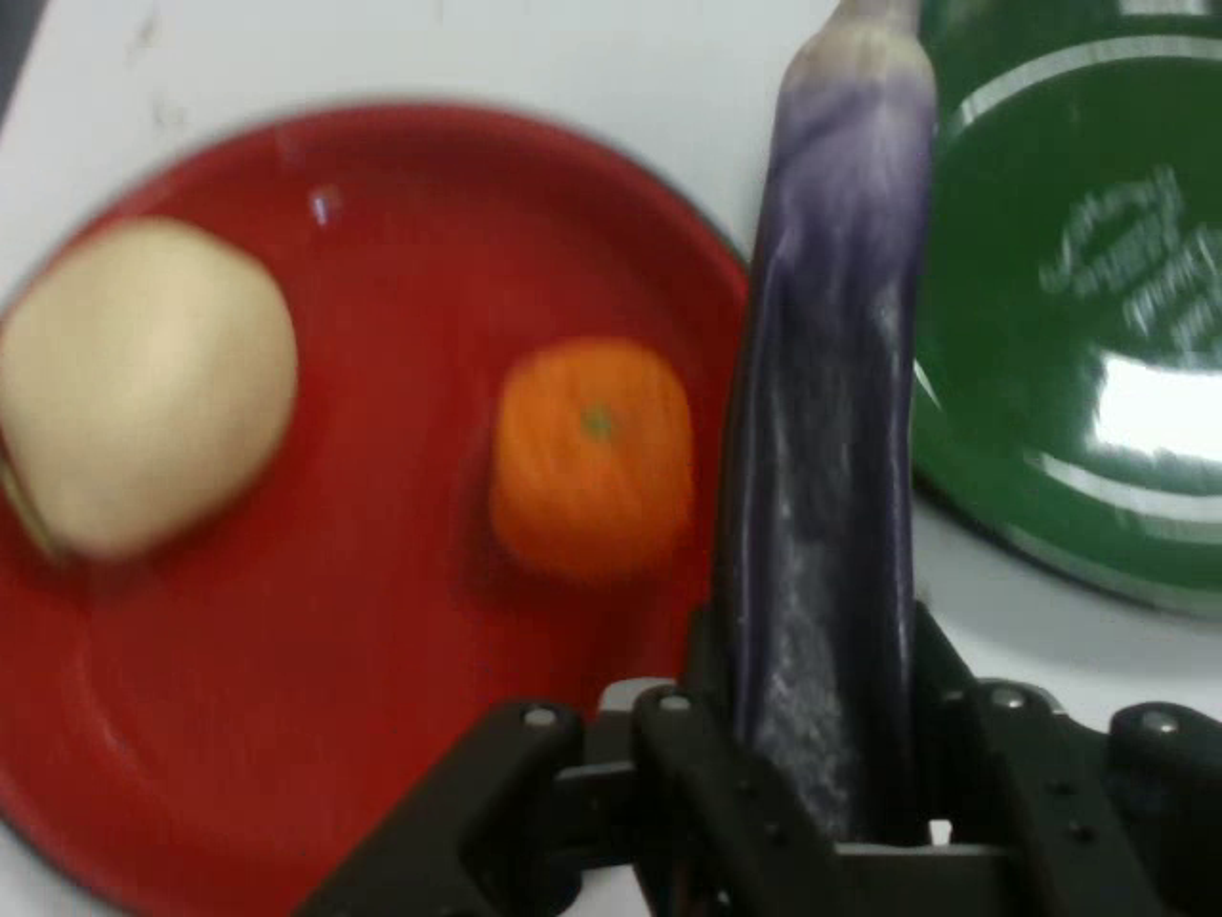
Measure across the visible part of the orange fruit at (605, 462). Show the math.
Physical size ≈ 5.0 cm
Opposite edges: (491, 462), (694, 462)
Size in the image = 694 − 491 = 203 px
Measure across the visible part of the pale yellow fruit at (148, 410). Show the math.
Physical size ≈ 8.8 cm
Opposite edges: (148, 220), (148, 549)
Size in the image = 549 − 220 = 329 px
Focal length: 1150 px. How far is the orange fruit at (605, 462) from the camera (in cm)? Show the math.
Distance from the camera = focal length × physical size / size in the image = 1150 × 5.0 / 203 = 28.3 cm
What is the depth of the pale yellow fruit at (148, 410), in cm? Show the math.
Distance from the camera = focal length × physical size / size in the image = 1150 × 8.8 / 329 = 30.8 cm
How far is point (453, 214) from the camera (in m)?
0.358
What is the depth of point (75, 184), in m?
0.387
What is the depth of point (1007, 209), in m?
0.343
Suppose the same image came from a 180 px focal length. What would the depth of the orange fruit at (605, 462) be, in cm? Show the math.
Distance from the camera = focal length × physical size / size in the image = 180 × 5.0 / 203 = 4.4 cm
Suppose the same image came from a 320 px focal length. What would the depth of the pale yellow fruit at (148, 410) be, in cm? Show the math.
Distance from the camera = focal length × physical size / size in the image = 320 × 8.8 / 329 = 8.6 cm
